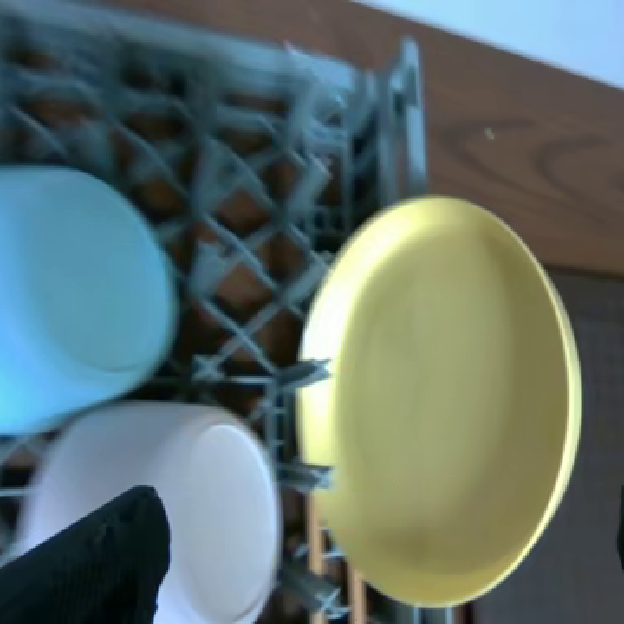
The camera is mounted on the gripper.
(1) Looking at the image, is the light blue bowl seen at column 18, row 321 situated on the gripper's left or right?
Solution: Left.
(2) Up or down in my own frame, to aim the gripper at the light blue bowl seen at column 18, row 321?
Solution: Down.
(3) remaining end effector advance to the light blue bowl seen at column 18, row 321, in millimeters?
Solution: 110 millimeters.
